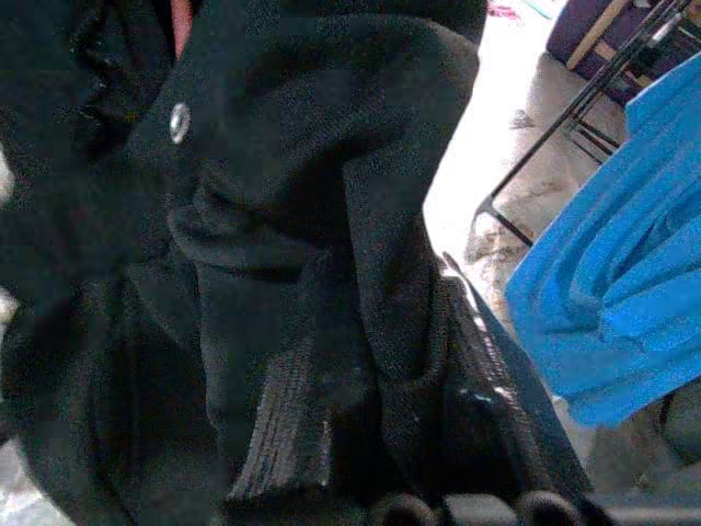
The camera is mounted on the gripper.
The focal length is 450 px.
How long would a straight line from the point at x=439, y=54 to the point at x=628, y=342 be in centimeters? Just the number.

82.4

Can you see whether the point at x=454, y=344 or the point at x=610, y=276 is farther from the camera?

point at x=610, y=276

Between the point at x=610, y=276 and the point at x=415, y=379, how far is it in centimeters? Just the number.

82.5

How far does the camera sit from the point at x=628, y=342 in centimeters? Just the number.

73.0

